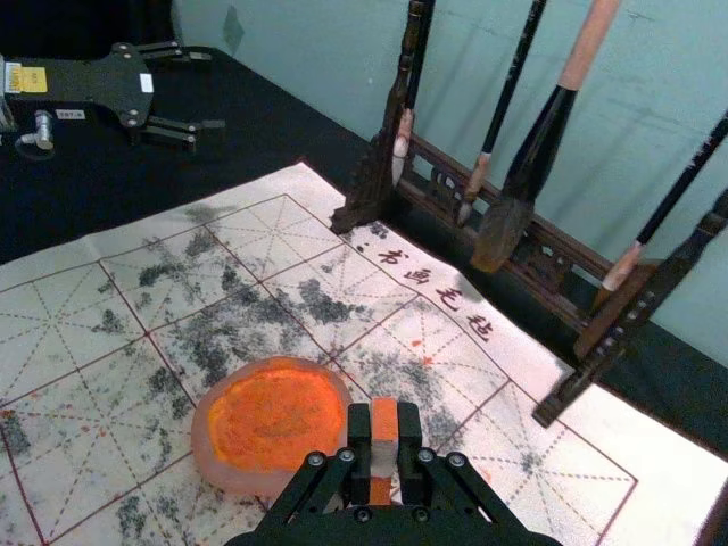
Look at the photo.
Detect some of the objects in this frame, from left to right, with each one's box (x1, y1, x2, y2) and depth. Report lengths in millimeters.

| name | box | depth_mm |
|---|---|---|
| white calligraphy felt mat | [0, 164, 728, 546] | 326 |
| orange paint dish | [192, 356, 351, 497] | 271 |
| dark wooden brush rack | [332, 0, 687, 427] | 324 |
| calligraphy brush | [391, 0, 436, 187] | 380 |
| calligraphy brush | [471, 0, 620, 273] | 305 |
| calligraphy brush | [593, 110, 728, 312] | 265 |

